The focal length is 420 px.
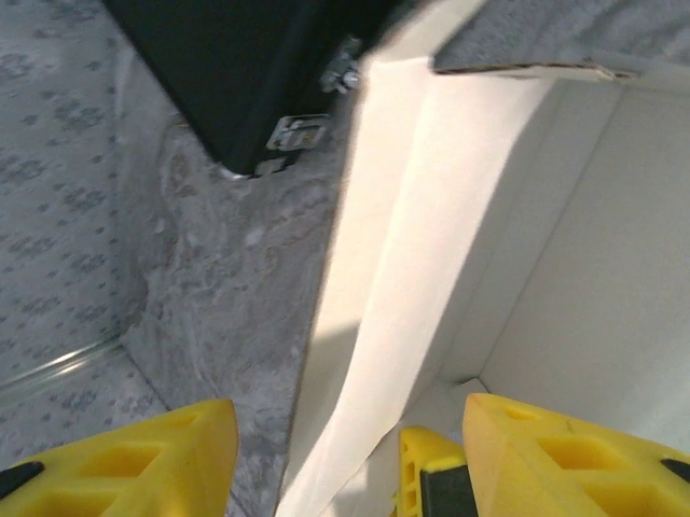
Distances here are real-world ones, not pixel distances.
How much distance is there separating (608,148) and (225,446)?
0.647ft

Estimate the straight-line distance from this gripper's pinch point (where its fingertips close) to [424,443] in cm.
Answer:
14.2

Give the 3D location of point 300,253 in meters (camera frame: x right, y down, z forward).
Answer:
(-0.038, -0.004, 0.349)

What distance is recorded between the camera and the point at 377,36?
24.1cm

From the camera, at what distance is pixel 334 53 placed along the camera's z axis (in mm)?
222

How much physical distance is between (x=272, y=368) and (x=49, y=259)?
366mm

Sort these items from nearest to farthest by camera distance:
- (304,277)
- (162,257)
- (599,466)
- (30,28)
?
(599,466) → (304,277) → (30,28) → (162,257)

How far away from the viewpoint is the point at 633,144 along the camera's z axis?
18.2 centimetres

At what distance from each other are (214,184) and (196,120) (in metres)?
0.13

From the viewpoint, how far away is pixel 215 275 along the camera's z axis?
1.478ft

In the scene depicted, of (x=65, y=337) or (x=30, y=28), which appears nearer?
(x=30, y=28)

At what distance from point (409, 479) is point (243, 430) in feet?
1.21

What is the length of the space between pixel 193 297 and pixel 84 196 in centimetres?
20.5

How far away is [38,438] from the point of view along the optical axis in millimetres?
619

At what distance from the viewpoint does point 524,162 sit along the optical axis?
0.684 ft

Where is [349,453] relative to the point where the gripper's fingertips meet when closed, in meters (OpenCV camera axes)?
(0.000, 0.048, 0.085)

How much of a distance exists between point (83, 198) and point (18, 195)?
71 millimetres

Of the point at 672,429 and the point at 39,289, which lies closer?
the point at 672,429

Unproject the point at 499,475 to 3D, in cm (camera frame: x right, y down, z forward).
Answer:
(2.7, 3.9, 7.5)

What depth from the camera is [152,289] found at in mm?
572

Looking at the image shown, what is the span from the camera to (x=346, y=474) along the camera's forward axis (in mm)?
195

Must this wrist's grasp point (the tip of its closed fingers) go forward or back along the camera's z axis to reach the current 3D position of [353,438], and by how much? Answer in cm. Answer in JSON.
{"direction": "forward", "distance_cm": 7.7}

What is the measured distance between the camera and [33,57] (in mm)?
405

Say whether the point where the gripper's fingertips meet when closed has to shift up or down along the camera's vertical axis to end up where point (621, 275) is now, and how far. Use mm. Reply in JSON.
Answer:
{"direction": "up", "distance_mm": 28}

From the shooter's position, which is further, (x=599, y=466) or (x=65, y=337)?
(x=65, y=337)

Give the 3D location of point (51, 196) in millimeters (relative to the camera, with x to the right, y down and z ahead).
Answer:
(-360, -76, 508)

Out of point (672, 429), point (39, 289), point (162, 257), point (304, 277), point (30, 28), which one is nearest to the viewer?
point (672, 429)
